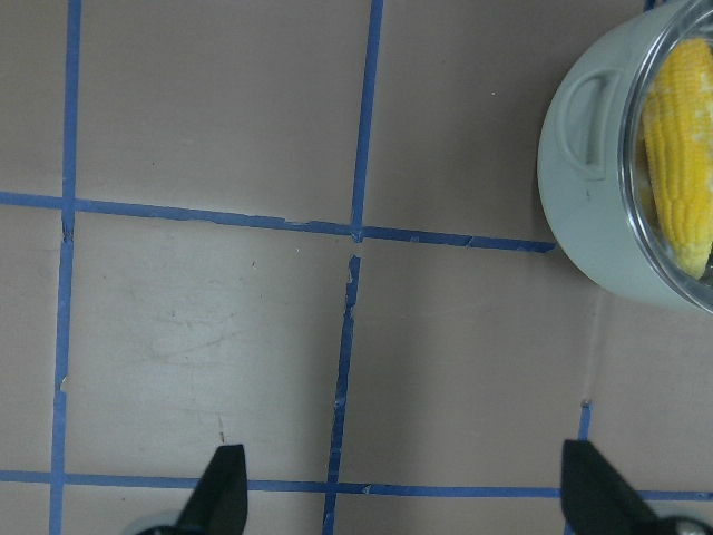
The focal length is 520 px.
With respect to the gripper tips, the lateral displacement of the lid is 202mm to the right.
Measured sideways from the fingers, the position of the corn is 220mm to the right.
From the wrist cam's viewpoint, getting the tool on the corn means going up.
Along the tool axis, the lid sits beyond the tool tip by 197mm.
